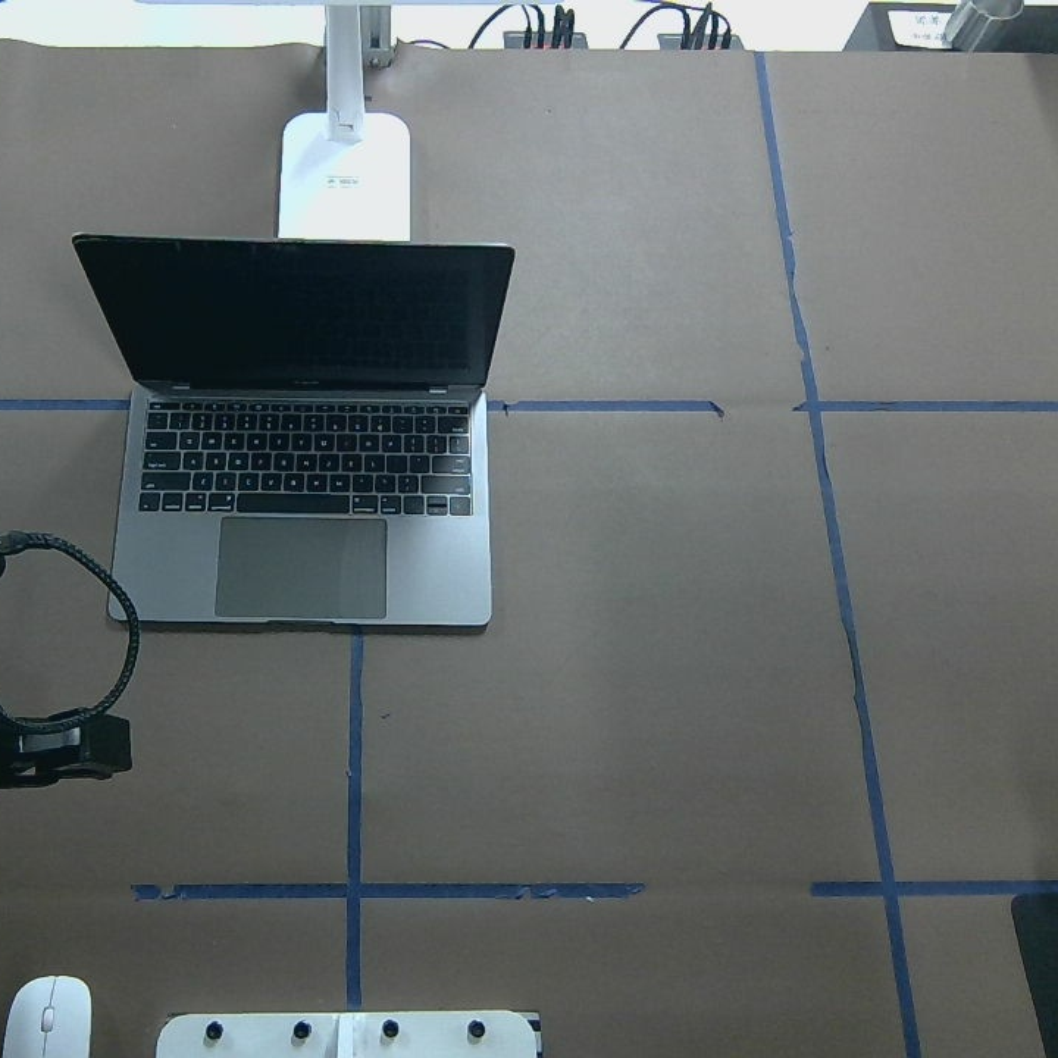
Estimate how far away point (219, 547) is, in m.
0.843
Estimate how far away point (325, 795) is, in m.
0.783
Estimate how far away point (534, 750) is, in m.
0.794
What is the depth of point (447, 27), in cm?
119.2
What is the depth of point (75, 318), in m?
0.926
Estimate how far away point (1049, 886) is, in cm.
76.3
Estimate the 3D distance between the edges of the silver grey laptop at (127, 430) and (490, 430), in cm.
31.3
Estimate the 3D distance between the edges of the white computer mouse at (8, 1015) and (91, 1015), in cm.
5.6
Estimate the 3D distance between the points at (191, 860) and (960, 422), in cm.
74.1
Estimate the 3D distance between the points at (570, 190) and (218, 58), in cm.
37.9
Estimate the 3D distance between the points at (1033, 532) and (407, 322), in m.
0.559
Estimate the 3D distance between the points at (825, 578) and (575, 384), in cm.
26.4
